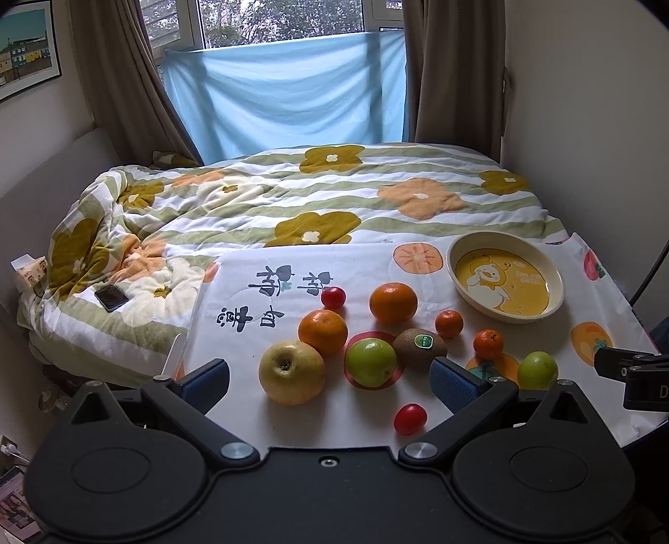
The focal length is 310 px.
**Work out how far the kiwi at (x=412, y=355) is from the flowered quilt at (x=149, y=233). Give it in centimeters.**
It's about 103 centimeters.

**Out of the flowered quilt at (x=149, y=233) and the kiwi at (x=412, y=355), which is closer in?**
Closer: the kiwi

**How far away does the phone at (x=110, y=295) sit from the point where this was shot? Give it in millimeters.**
Roughly 766 millimeters from the viewpoint.

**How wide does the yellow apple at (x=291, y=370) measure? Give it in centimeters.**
Maybe 7 centimeters.

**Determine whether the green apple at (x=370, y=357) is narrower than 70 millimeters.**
Yes

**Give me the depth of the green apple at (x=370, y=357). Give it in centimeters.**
About 32 centimeters from the camera.

